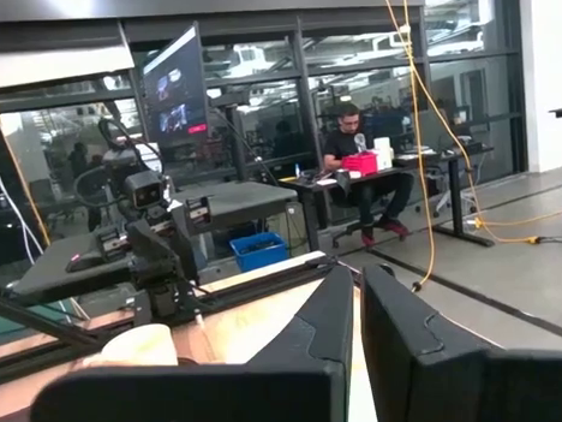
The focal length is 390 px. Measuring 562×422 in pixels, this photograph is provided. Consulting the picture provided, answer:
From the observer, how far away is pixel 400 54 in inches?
162.37

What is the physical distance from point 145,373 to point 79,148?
3780mm

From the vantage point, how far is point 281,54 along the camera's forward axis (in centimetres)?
382.1

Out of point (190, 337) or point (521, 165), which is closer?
point (190, 337)

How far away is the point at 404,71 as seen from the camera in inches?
162.78

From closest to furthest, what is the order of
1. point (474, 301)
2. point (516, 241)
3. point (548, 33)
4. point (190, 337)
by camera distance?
point (190, 337)
point (474, 301)
point (516, 241)
point (548, 33)

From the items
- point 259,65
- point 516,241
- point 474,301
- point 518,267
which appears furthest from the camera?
point 259,65

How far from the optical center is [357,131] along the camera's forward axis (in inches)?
125.61

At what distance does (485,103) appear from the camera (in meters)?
4.535

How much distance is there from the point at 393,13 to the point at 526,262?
2.910m

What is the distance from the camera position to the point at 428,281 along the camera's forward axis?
2654 millimetres

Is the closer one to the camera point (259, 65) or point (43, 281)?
point (43, 281)

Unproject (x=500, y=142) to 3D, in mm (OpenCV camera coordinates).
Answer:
(2802, -877, 4729)

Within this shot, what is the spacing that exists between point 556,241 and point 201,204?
10.448 feet

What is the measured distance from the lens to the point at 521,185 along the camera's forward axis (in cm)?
447.4

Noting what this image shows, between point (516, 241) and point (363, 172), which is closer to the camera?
point (363, 172)

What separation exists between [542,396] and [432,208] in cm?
415.8

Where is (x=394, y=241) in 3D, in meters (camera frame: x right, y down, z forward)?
(1.057, 0.278, 3.533)

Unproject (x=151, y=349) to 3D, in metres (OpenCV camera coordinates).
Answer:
(-0.165, 0.179, 0.518)

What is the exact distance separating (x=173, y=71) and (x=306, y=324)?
1.329m

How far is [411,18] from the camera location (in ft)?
13.892

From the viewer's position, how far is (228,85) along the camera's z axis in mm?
3715
